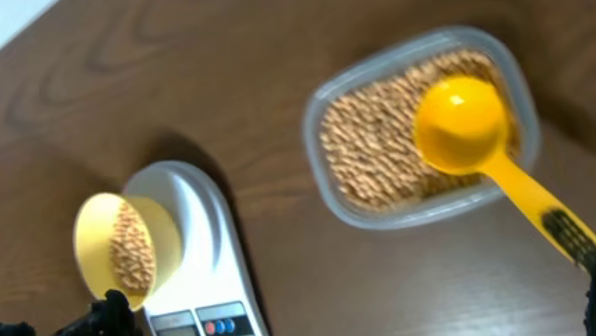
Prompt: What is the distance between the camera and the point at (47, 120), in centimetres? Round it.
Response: 65cm

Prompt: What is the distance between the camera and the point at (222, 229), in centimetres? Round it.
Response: 47cm

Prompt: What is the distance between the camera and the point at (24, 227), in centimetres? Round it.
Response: 70cm

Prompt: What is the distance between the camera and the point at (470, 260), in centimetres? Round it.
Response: 36cm

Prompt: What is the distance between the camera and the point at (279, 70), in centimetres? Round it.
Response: 44cm

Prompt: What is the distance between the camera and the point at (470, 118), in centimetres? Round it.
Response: 30cm

